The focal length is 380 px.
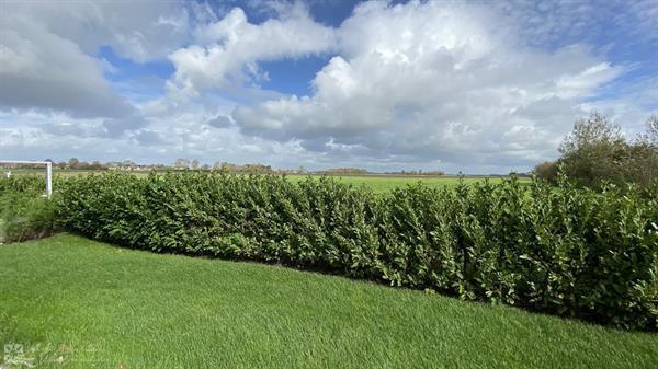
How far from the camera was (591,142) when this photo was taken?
2747 cm

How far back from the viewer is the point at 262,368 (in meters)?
3.15

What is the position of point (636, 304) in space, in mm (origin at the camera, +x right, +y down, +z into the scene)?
(2988, 1172, 3674)

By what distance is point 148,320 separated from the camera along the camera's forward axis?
13.6 feet

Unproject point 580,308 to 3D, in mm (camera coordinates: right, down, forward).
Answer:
(2758, 1358, 4145)

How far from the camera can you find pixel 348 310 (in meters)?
4.35

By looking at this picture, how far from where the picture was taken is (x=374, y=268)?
5.33m

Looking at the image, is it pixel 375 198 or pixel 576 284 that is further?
pixel 375 198

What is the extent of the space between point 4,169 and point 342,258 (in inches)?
545

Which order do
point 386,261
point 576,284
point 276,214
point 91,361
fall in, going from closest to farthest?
1. point 91,361
2. point 576,284
3. point 386,261
4. point 276,214

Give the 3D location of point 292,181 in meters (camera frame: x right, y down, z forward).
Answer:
(-0.69, -0.06, 7.05)

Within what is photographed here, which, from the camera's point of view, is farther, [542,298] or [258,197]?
[258,197]

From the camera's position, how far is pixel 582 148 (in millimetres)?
27203

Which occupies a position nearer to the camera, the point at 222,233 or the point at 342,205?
the point at 342,205

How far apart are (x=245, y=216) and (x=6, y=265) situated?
441 centimetres

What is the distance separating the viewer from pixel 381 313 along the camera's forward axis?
4234mm

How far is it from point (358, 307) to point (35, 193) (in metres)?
11.1

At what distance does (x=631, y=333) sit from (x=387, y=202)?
10.2 feet

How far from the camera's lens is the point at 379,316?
4.16 m

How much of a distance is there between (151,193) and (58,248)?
253cm

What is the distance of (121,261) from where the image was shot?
6977mm

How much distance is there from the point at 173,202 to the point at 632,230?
24.2 ft

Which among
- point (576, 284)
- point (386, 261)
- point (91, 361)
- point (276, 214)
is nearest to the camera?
point (91, 361)
